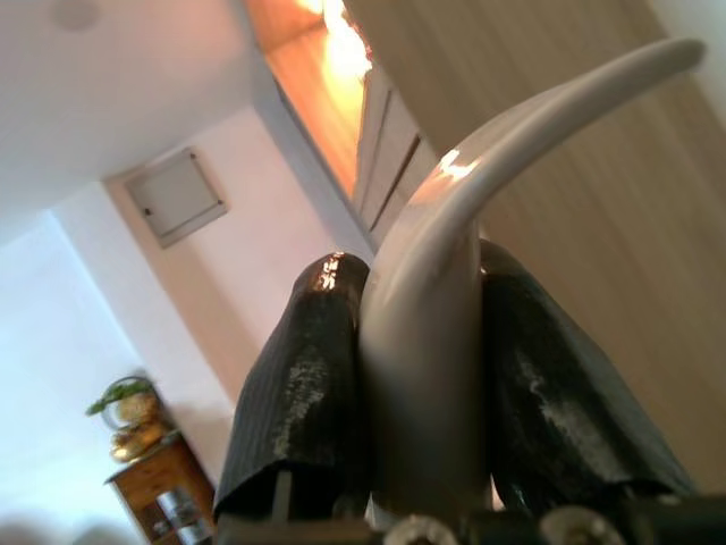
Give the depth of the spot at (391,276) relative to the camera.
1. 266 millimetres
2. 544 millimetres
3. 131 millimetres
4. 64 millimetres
4

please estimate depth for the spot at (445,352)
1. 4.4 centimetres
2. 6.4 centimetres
2

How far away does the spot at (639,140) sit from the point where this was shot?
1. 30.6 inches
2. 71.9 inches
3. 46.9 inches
1

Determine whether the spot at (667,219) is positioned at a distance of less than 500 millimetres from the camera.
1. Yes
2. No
2

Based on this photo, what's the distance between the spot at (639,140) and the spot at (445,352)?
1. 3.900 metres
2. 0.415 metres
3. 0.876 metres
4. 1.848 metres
3

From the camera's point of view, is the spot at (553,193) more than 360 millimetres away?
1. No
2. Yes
2

